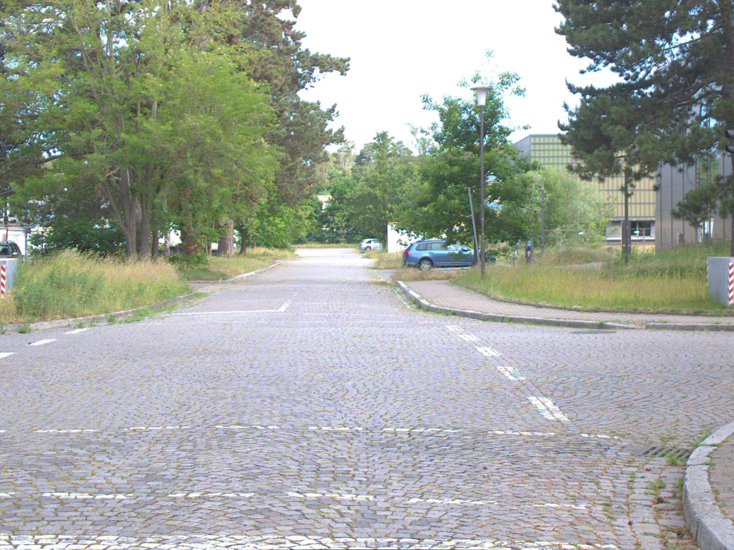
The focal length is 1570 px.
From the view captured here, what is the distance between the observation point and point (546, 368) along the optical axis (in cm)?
1754

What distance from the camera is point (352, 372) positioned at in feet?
55.3

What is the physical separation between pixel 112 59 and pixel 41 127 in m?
4.30

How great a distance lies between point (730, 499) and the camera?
894 cm

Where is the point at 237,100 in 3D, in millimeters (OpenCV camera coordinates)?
(-4622, -6215, 56244)

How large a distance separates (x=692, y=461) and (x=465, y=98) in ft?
148

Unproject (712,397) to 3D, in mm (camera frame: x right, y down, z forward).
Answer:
(3297, 1161, 15025)

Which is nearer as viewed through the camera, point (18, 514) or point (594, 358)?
point (18, 514)

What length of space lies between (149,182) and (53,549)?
52.2 meters

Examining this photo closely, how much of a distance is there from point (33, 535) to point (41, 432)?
4073 mm

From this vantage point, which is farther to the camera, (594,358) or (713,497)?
(594,358)

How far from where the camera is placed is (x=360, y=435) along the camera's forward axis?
11.9m

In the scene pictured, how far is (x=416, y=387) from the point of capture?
1535cm

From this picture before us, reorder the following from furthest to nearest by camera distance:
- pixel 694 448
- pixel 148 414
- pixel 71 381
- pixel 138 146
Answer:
pixel 138 146 > pixel 71 381 > pixel 148 414 > pixel 694 448

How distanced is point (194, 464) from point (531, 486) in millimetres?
2245

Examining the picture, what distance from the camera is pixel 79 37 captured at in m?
57.7

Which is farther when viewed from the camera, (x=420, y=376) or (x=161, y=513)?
(x=420, y=376)

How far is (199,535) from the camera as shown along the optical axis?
8198mm

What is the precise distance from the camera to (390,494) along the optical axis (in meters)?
9.45

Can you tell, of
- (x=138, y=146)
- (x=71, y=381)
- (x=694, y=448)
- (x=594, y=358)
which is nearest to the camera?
(x=694, y=448)

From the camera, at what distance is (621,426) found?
43.0ft

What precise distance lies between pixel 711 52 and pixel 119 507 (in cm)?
3466

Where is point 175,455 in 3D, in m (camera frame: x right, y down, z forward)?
(-1.34, 1.25, 10.99)
